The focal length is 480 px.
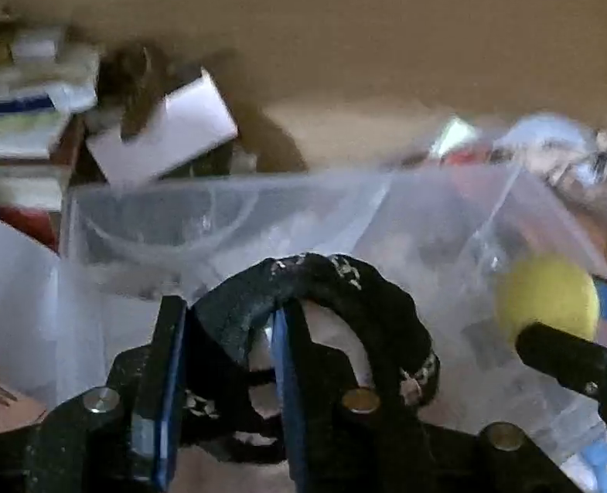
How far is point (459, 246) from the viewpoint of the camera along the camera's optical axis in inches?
12.34

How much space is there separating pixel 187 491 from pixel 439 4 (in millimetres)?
325

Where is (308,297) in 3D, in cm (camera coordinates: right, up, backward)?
(0.1, -1.3, -12.1)

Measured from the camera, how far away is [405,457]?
2.73 inches

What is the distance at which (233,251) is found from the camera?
0.259m

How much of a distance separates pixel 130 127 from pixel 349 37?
0.546ft

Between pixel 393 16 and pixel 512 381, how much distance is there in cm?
24.1

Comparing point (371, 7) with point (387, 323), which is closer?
point (387, 323)

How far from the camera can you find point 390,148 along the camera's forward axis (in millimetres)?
374

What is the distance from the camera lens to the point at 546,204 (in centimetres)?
25.1

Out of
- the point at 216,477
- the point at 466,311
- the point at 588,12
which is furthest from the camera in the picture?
the point at 588,12

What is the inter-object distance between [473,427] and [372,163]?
22.6 centimetres

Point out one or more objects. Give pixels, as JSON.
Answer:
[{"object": "black headband", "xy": [311, 311]}]

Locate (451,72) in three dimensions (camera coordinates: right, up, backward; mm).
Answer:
(117, 129, -335)

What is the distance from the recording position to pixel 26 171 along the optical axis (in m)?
0.173

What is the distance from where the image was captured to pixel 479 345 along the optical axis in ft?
0.879

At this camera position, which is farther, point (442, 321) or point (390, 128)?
point (390, 128)

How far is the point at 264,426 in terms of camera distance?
0.367 ft
